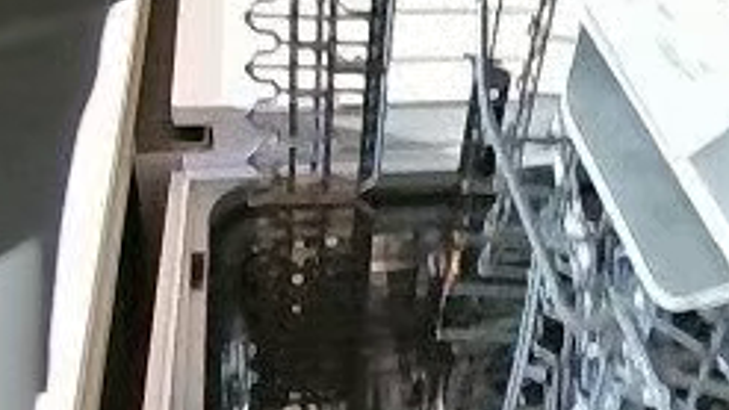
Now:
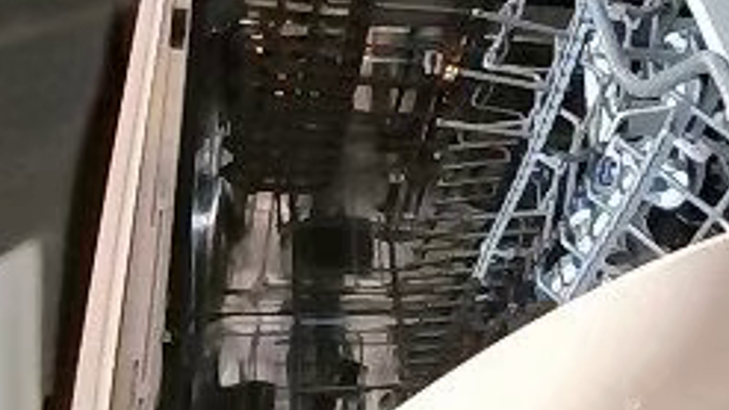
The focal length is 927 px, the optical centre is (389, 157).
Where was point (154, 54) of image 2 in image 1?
[178, 296]
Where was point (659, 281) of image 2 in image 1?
out of view
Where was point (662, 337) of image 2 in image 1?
out of view
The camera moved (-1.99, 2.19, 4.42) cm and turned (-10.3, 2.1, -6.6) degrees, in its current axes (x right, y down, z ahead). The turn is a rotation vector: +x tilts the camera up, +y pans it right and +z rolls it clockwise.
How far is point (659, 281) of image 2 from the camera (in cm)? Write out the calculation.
Same point in image 1: out of view, so can't triangulate
Depth ≈ 16.5 cm
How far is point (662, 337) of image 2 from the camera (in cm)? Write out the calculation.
Same point in image 1: out of view, so can't triangulate
Depth ≈ 16.2 cm
